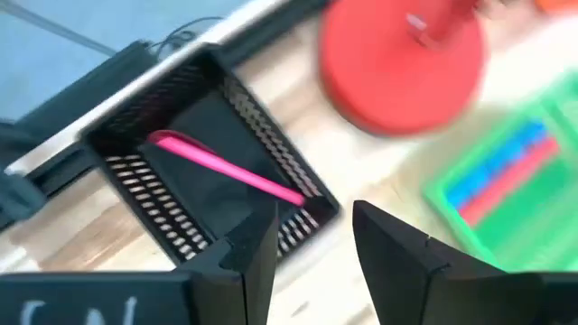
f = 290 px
To put the green bin at pixel (522, 215) dead centre, is aiming the camera a bit more to the left the correct fix?
=> no
If the camera pans left, will the green bin at pixel (522, 215) drift toward the middle of the frame?
=> no
